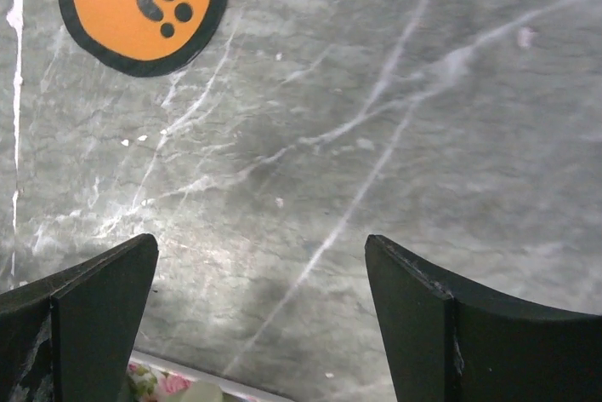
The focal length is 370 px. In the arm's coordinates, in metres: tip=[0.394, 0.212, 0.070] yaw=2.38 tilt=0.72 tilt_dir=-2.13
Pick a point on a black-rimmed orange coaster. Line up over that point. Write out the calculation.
Black-rimmed orange coaster: pixel (146, 37)
Where the gripper would land: (282, 213)
Gap right in the picture ~ -0.071 m
Gap up in the picture ~ 0.093 m
Picture right, in the arm's axes = (cos(yaw), sin(yaw)) = (cos(2.38), sin(2.38)) = (-0.724, 0.690)
Picture up, in the arm's axes = (-sin(yaw), cos(yaw)) = (-0.690, -0.724)
Move = gap right * picture right + gap up * picture up = -0.071 * (-0.724, 0.690) + 0.093 * (-0.690, -0.724) = (-0.013, -0.116) m
New position = tip + move = (0.394, 0.212) + (-0.013, -0.116) = (0.381, 0.096) m
Distance to move = sqrt((-0.013)**2 + (-0.116)**2) = 0.117 m
Lined up before moving (within 0.02 m)? 0.117 >= 0.02, so no
